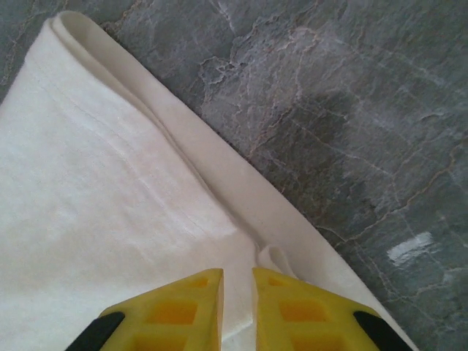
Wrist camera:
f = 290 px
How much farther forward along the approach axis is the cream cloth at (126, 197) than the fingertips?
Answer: around 38 mm
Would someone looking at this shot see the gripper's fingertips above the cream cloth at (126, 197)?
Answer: no
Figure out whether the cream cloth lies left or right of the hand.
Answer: left
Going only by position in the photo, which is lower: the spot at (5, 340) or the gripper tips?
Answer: the spot at (5, 340)
